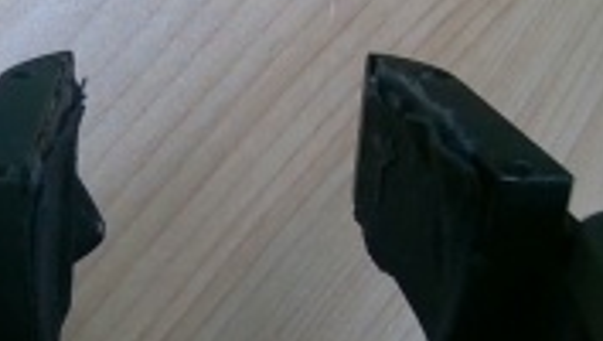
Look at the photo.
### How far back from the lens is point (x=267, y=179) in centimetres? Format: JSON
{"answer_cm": 17}

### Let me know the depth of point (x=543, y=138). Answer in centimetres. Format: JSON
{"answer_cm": 20}

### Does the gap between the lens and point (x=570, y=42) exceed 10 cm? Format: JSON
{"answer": true}

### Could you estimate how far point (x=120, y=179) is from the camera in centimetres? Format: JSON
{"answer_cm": 16}

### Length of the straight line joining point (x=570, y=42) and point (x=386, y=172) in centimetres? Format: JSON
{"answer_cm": 13}

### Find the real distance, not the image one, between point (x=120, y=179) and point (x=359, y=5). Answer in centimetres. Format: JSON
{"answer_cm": 7}

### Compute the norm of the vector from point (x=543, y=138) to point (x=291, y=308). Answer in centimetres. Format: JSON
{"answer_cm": 8}

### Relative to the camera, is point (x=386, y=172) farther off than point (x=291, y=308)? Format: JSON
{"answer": false}

